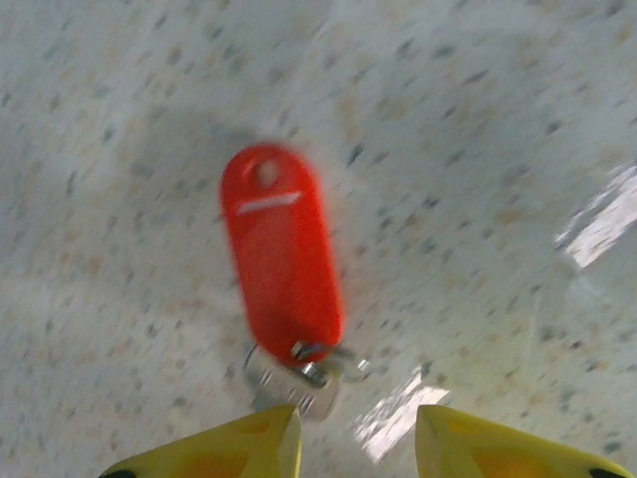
**To reach the red oval plastic key tag located at (284, 280), which vertical direction in the picture must the pale strip located at (269, 201) travel?**
down

**In this photo, is the pale strip located at (269, 201) on the right or the left side of the gripper?**
left

**Please indicate whether the gripper jaws are to the right or left of the red oval plastic key tag located at (284, 280) in the image.**
right

